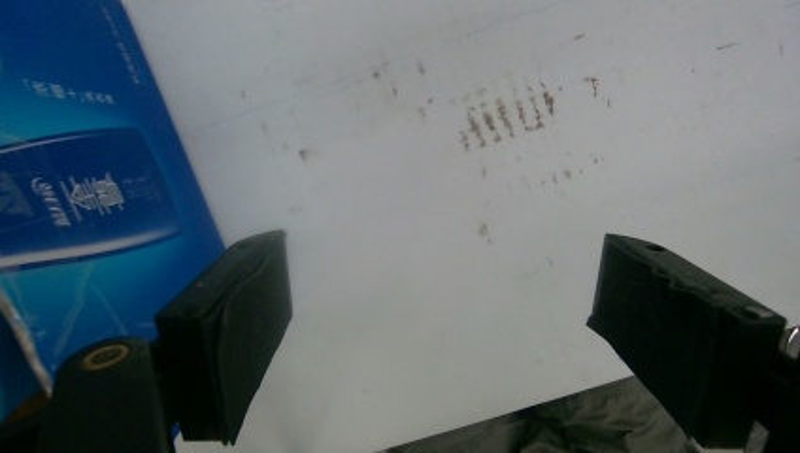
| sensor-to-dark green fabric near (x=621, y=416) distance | 44.3 centimeters |
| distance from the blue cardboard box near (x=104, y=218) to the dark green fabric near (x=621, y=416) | 50.3 centimeters |
